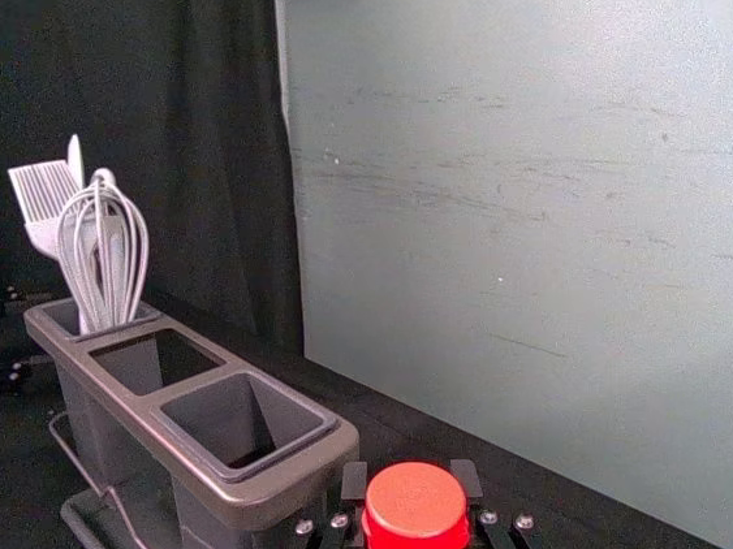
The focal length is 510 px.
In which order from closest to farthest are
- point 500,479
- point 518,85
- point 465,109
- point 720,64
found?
point 500,479 < point 720,64 < point 518,85 < point 465,109

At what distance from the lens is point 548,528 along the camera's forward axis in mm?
358

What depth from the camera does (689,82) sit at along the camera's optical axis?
0.538 m

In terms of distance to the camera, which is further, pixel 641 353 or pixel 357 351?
pixel 357 351

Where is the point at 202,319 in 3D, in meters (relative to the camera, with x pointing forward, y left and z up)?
(0.710, 0.227, -0.062)

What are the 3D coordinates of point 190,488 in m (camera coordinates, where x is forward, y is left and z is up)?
(0.184, 0.064, -0.078)

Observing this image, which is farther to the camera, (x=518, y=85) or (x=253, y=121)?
(x=253, y=121)

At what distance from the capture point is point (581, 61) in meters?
0.602

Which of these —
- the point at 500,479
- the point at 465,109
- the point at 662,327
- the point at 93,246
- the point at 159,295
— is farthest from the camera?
the point at 159,295

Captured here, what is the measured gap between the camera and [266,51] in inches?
35.16

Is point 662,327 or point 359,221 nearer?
point 662,327

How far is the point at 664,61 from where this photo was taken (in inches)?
21.57

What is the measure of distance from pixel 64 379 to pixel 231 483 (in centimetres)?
20.0

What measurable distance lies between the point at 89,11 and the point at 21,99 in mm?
164

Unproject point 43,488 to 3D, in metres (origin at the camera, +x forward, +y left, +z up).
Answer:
(0.390, 0.249, -0.165)

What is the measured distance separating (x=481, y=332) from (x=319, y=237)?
360 millimetres

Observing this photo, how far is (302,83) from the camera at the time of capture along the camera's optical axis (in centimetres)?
90.5

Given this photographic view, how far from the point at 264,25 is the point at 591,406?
797 millimetres

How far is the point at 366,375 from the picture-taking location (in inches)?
38.74

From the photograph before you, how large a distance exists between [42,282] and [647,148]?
896 mm

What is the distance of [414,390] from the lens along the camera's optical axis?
35.86 inches

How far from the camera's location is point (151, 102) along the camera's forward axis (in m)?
0.852

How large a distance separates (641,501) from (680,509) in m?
0.047
